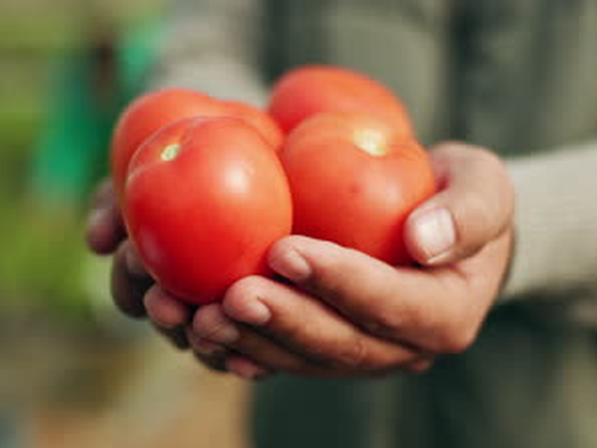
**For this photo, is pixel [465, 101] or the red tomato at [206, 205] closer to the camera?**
red tomato at [206, 205]

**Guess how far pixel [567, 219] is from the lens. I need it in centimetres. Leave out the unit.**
59.0

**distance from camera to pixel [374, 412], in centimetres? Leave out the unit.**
70.3

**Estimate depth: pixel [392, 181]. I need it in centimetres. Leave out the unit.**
55.1

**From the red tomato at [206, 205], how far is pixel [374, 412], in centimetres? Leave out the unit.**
21.0

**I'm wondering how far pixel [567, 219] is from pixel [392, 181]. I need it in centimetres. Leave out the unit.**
8.9

